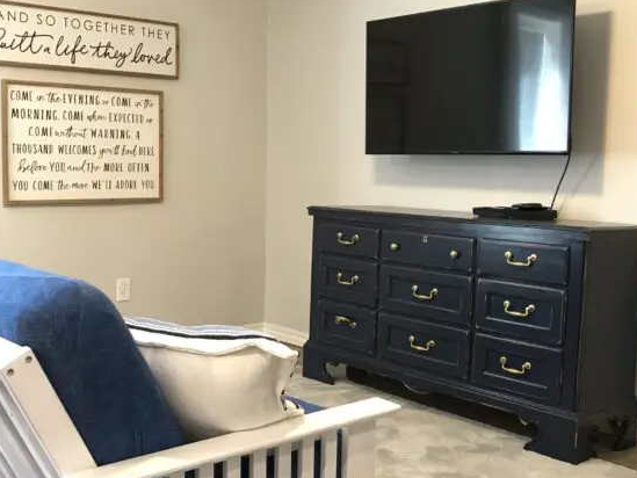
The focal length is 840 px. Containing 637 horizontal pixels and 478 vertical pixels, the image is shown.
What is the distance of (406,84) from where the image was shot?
3.89 meters

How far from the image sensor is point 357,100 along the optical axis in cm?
440

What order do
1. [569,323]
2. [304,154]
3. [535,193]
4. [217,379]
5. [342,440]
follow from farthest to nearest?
[304,154]
[535,193]
[569,323]
[342,440]
[217,379]

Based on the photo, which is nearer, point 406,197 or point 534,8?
point 534,8

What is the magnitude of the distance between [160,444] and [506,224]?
198 centimetres

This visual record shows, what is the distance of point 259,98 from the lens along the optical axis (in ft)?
16.0

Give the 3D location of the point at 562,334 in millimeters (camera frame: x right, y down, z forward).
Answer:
(864, 341, 3041)

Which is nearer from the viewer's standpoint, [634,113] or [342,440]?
[342,440]

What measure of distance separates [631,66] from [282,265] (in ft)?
7.45

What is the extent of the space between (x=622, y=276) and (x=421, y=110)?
46.8 inches

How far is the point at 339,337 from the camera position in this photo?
3.90 metres

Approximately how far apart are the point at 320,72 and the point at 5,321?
3403mm

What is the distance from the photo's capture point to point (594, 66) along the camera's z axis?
134 inches

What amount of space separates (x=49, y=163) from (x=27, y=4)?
2.45 feet

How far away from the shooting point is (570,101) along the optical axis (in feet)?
10.8

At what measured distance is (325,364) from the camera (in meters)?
4.03

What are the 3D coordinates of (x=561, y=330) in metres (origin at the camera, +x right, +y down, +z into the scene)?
(0.86, 0.32, 3.04)

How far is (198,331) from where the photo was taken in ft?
5.39

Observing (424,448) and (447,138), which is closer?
(424,448)

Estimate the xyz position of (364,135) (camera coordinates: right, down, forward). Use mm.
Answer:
(236, -531, 4327)

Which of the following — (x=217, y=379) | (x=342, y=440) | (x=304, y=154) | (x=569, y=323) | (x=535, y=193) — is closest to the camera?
(x=217, y=379)

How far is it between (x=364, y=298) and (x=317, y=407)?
1.78 meters

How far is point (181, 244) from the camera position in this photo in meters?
4.57
